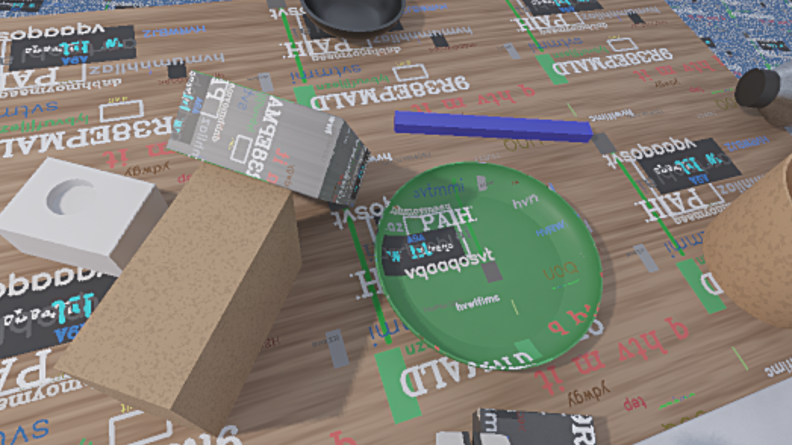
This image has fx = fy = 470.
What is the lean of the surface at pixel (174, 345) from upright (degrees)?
90
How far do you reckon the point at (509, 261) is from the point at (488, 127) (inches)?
4
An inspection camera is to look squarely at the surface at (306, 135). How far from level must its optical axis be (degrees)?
57
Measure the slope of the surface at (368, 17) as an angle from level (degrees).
1
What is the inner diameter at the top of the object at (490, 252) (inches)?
5
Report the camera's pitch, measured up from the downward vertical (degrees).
32
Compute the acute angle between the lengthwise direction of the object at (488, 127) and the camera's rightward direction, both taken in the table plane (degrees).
2
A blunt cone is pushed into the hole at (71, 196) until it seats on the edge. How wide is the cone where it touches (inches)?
1
